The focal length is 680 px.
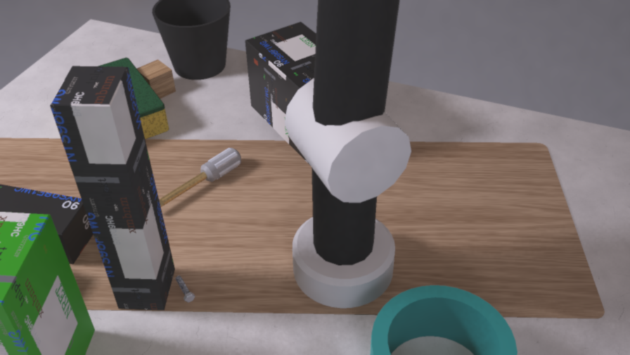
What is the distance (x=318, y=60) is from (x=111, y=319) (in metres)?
0.273

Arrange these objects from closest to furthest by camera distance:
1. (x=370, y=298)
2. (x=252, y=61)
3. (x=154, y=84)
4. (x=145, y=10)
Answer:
1. (x=370, y=298)
2. (x=252, y=61)
3. (x=154, y=84)
4. (x=145, y=10)

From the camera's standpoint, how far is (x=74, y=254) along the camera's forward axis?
1.901 feet

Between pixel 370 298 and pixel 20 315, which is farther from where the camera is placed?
pixel 370 298

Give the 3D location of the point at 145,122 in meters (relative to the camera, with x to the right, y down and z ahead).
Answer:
(-0.173, -0.056, 0.691)

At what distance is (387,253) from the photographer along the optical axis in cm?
53.9

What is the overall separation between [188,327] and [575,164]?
0.404 meters

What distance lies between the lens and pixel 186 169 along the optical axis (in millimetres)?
670

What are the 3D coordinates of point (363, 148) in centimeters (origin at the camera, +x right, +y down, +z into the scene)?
(3.2, -1.8, 43.9)

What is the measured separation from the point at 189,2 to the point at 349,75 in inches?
17.34

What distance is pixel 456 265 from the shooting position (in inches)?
22.60

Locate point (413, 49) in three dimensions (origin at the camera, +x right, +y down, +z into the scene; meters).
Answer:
(0.298, -0.385, 2.046)

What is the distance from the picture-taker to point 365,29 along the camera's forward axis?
0.394 m

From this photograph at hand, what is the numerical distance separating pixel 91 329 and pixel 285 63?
0.301 m

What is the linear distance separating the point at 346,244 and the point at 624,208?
28.3 cm

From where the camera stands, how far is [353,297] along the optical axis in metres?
0.530

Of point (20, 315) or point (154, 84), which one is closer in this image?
point (20, 315)

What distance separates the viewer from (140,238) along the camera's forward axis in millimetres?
486

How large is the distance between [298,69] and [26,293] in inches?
13.06

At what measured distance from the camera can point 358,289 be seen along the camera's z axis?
525 millimetres

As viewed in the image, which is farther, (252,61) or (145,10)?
(145,10)

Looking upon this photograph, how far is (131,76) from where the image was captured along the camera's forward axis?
28.80 inches

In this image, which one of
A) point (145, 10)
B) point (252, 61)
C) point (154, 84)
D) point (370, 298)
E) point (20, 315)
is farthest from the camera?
point (145, 10)
